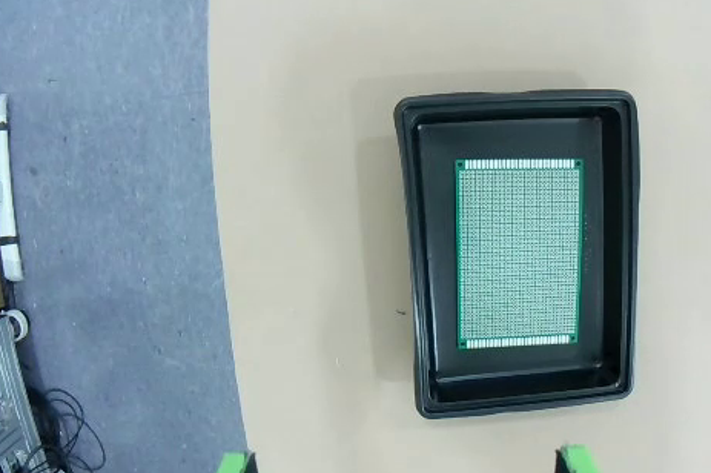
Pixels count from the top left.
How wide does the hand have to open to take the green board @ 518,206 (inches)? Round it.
3 inches.
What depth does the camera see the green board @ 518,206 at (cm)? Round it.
33 centimeters.
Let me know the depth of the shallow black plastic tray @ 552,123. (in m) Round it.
0.32 meters.
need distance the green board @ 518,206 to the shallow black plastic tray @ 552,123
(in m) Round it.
0.05 meters.
